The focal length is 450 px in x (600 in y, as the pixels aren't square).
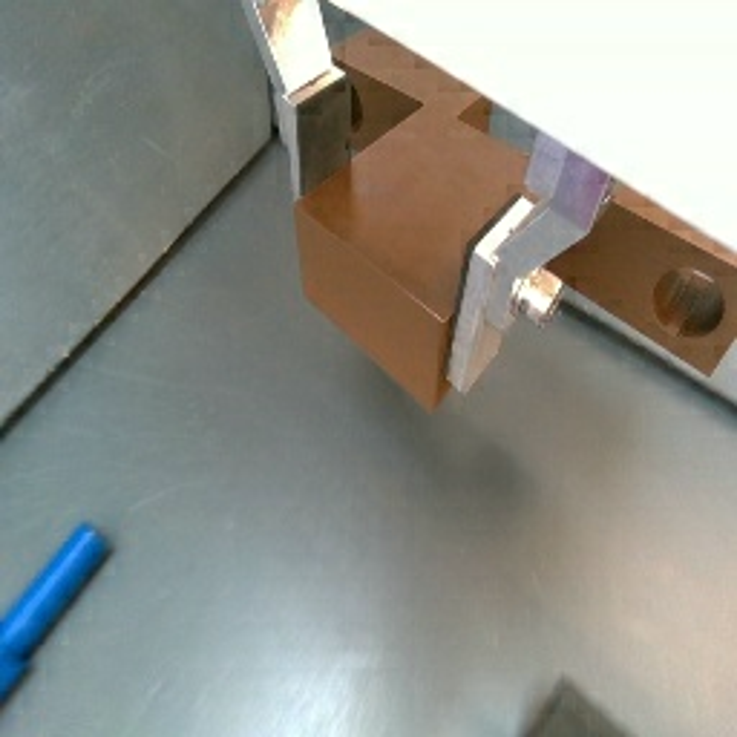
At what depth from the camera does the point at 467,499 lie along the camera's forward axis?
0.22 m

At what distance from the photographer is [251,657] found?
7.70 inches

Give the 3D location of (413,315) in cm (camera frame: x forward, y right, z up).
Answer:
(13.6, 1.6, 1.3)

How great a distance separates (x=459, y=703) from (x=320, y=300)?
0.14 m

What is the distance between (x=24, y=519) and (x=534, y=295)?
0.25 m

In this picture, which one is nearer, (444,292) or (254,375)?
(444,292)

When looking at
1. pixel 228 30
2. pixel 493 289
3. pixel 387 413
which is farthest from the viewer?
pixel 228 30

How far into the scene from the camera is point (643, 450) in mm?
226

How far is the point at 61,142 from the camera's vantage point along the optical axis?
0.835 ft

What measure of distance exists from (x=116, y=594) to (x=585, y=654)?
21.1cm

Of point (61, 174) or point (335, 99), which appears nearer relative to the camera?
point (335, 99)

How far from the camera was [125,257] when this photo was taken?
275 mm

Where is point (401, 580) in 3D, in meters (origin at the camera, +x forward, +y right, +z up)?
(0.206, 0.019, -0.072)

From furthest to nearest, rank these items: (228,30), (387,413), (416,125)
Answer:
(228,30), (387,413), (416,125)

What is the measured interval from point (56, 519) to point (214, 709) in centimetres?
11.2

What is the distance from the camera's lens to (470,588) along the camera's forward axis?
203mm

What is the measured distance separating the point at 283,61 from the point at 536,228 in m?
0.09

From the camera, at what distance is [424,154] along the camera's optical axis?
0.17m

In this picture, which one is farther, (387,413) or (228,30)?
(228,30)

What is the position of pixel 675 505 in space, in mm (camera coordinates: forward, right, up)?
(214, 151, -48)

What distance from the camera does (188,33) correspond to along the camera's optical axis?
0.29m

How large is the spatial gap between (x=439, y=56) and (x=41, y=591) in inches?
8.81

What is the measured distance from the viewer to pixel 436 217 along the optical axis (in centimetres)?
15.4
